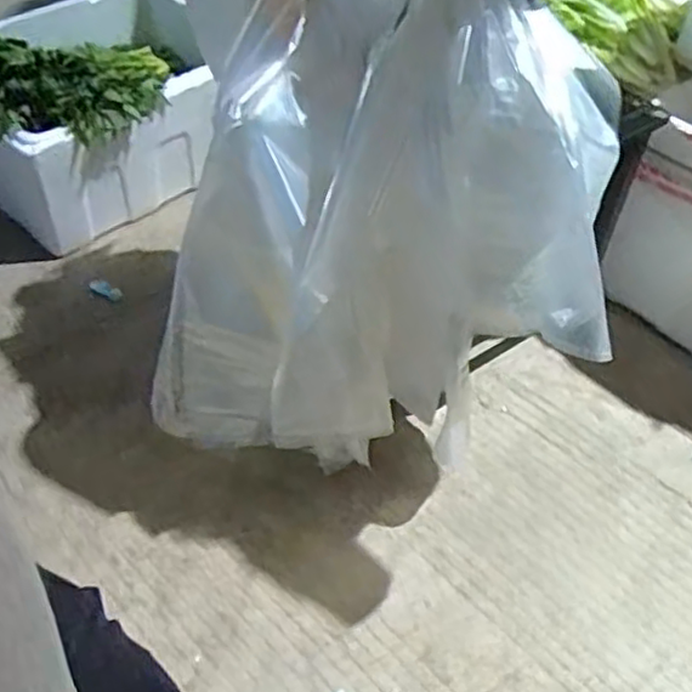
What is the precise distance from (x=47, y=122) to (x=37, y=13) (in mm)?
676

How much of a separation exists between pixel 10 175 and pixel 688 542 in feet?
4.69

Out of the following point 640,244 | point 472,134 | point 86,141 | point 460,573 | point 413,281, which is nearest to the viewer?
point 472,134

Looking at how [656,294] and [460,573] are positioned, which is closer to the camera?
[460,573]

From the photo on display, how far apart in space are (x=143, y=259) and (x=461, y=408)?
79.1cm

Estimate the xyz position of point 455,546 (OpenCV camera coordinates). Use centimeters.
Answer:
(15.8, 29.0, 106.9)

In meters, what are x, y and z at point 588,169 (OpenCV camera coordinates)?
(0.238, -0.173, 0.744)

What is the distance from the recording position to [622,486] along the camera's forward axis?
114.2 cm

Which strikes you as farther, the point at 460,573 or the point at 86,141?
the point at 86,141

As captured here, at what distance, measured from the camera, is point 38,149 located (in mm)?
1462

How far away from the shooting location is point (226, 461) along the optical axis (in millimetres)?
1196

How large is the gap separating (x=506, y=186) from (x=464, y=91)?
0.344ft

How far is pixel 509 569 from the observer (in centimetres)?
105.2

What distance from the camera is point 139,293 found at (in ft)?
4.91

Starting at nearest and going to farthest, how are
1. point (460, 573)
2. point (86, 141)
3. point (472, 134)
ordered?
point (472, 134) → point (460, 573) → point (86, 141)

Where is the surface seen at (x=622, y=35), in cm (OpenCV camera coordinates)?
(44.2, -49.5, 121.9)

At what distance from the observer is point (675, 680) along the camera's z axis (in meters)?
0.94

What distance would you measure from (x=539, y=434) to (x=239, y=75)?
28.05 inches

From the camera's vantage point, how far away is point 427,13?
785 millimetres

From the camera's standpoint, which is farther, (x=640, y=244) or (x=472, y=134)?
(x=640, y=244)

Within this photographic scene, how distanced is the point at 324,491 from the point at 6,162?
961 millimetres

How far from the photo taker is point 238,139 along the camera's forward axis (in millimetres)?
869

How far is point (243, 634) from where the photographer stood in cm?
96.8
